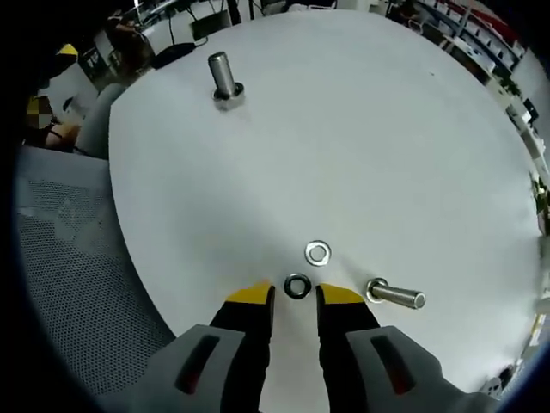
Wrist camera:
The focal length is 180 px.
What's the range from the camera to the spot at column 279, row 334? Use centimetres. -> Somewhere near 11.3 cm.
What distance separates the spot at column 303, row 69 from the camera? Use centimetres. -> Looks like 20.0 cm.
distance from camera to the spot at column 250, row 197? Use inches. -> About 5.7 in.
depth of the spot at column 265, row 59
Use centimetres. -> Approximately 21.3 cm.
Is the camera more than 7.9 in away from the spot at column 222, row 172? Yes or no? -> no
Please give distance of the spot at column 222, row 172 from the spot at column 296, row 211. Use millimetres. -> About 75 mm apart.
